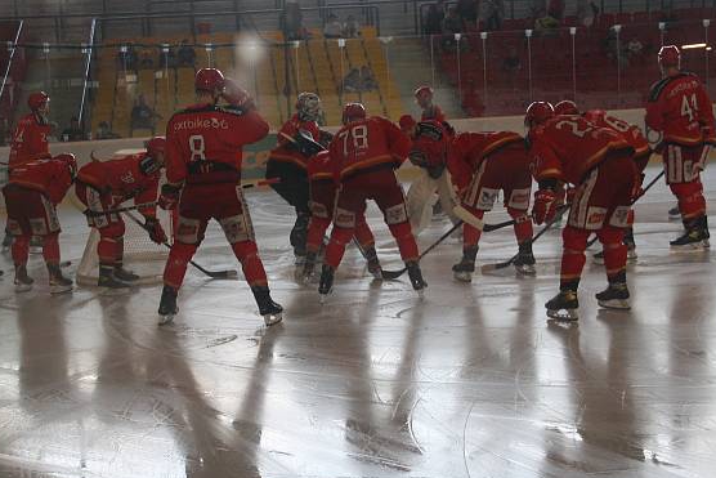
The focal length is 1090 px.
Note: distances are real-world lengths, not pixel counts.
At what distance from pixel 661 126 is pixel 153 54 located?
32.9 ft

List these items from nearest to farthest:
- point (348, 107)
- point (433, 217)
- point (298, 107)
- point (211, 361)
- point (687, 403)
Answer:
point (687, 403) → point (211, 361) → point (348, 107) → point (298, 107) → point (433, 217)

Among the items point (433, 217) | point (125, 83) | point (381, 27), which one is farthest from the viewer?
point (381, 27)

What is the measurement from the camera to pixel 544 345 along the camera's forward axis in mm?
5774

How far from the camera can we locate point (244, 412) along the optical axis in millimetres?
4691

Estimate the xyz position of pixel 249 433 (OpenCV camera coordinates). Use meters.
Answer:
(-0.44, 0.78, 4.39)

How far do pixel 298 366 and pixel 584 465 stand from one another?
6.63 ft

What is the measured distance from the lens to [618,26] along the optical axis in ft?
61.1

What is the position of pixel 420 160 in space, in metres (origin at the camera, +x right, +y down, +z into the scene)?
(0.49, -0.62, 8.69)

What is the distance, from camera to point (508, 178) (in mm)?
8246

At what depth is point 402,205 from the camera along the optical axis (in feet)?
24.9

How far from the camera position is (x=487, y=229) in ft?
27.3

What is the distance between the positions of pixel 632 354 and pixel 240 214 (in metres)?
2.49

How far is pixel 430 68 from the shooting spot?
18202 millimetres

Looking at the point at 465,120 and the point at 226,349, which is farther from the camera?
the point at 465,120

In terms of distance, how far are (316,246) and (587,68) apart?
11437 millimetres

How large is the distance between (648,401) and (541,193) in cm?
195

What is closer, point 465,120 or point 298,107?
point 298,107

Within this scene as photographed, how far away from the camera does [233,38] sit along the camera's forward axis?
61.6 ft

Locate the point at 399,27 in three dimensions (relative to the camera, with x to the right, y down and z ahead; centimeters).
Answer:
(78, -397, 2062)

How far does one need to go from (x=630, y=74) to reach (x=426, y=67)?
11.2ft

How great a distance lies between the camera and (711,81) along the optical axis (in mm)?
18715

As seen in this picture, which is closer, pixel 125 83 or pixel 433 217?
pixel 433 217
